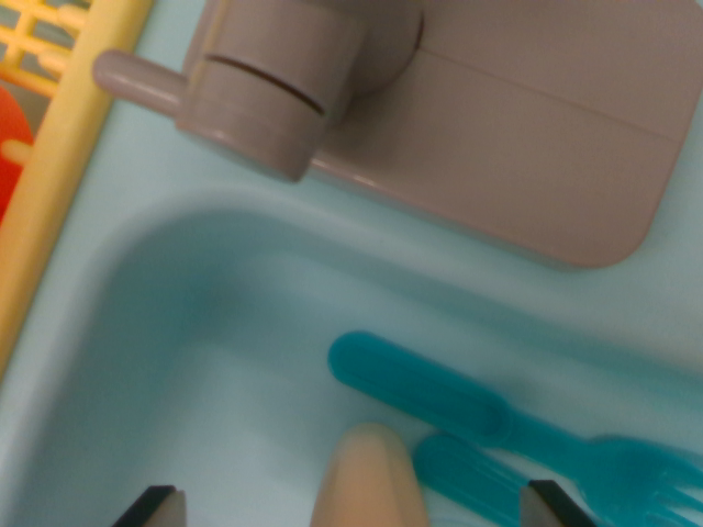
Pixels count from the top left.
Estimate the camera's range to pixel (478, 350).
About 18.7 cm

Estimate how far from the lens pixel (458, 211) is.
About 11.3 cm

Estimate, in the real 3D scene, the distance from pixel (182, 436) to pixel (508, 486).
About 9.0 cm

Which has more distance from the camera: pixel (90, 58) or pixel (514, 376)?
Pixel (514, 376)

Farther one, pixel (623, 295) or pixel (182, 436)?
Pixel (182, 436)

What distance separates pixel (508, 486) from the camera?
About 18.2 cm

